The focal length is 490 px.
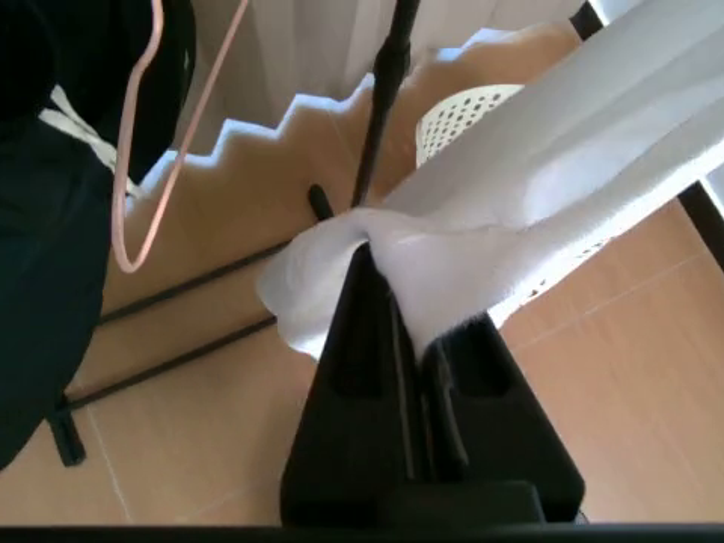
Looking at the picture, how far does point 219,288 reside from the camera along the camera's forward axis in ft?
4.04

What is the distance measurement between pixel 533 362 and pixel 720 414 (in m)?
0.50

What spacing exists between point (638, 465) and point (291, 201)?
43.19 inches

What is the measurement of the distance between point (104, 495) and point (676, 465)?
135.3cm

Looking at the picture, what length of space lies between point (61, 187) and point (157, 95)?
0.680ft

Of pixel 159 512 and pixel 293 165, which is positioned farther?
pixel 293 165

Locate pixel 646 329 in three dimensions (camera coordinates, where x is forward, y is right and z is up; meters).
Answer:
(1.295, 0.753, -0.153)

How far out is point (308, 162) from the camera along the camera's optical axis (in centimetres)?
133.9

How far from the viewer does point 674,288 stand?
4.381 ft

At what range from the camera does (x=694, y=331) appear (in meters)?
1.30

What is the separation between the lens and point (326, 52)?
116.0 cm

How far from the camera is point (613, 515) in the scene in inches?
46.00

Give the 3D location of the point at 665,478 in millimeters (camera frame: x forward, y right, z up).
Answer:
(1193, 744, -509)

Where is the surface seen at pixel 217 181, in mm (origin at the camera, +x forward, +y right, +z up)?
(1304, -383, 240)

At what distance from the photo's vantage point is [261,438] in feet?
3.76

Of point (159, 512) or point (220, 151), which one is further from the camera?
point (220, 151)

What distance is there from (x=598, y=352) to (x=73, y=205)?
1.24m

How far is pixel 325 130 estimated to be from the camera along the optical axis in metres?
1.37

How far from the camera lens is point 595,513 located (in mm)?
1169

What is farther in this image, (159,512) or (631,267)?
(631,267)

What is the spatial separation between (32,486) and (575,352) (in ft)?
4.32
